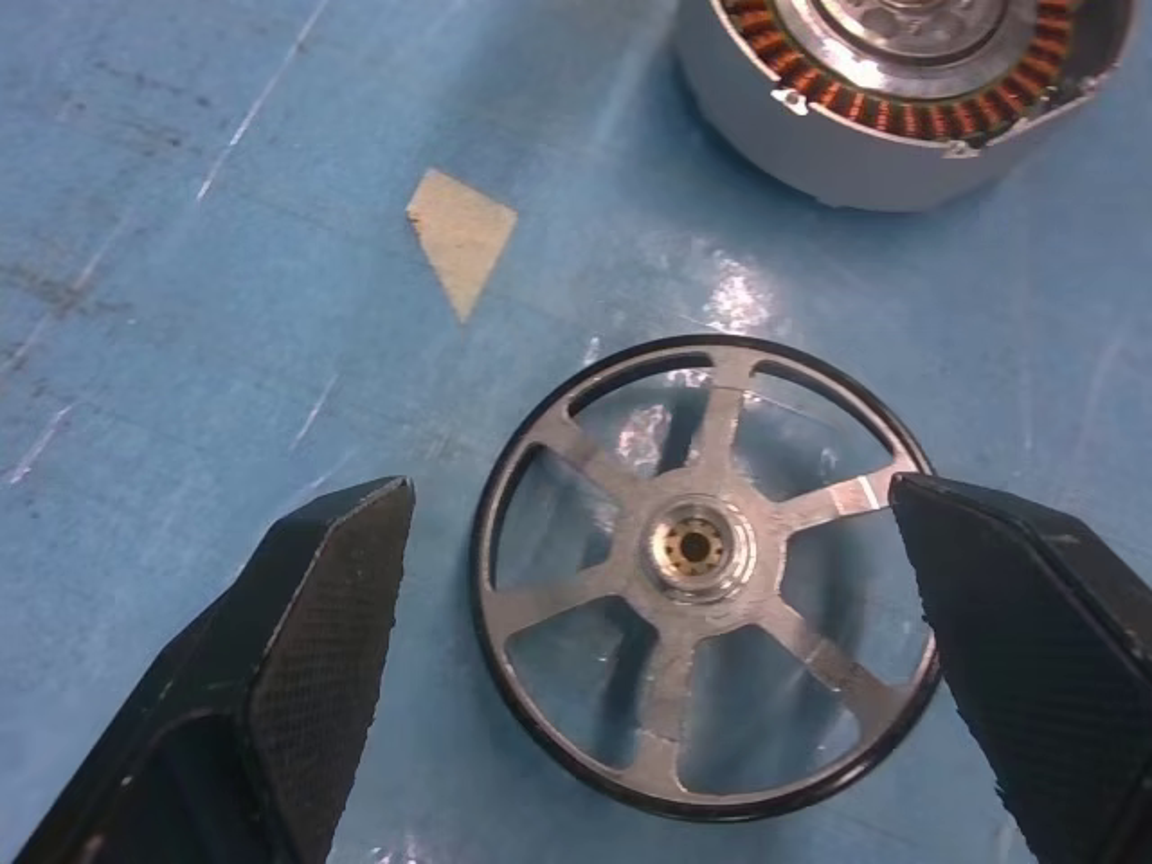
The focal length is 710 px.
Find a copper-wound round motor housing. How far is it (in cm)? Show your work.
Position in the image: (893, 107)
Edges: (699, 106), (1082, 106)
Size in pixels = 1082 − 699 = 383 px
Physical size ≈ 7.7 cm
Depth = focal length × physical size / size in pixels = 710 × 7.7 / 383 = 14.3 cm
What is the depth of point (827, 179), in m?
0.150
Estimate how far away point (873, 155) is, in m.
0.139
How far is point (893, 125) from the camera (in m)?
0.142
